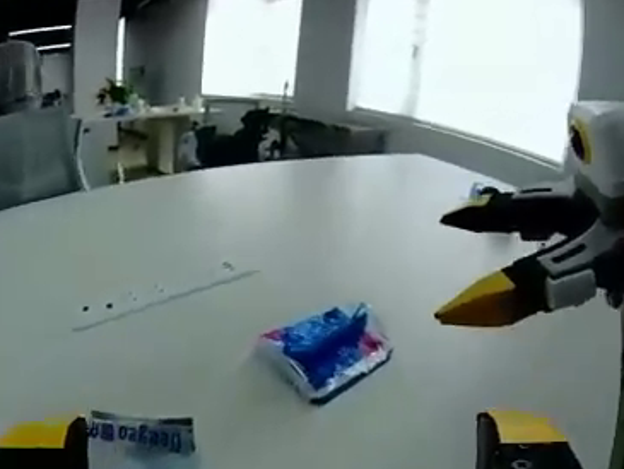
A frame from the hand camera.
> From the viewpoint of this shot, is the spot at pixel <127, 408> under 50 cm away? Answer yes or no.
yes
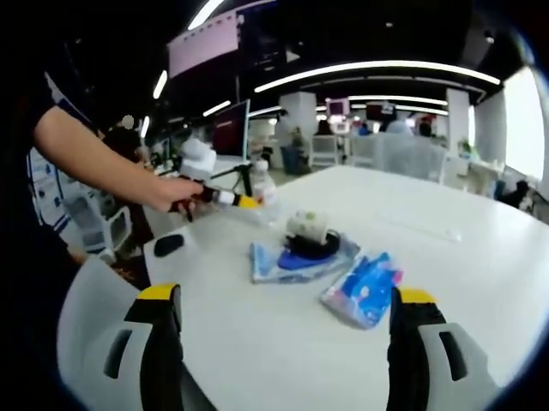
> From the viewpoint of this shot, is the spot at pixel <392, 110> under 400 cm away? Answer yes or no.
yes
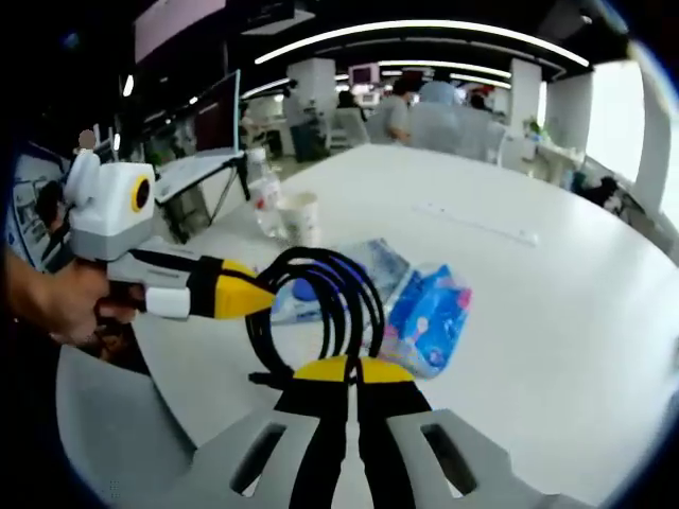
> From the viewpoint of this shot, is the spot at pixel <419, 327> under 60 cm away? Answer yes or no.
yes
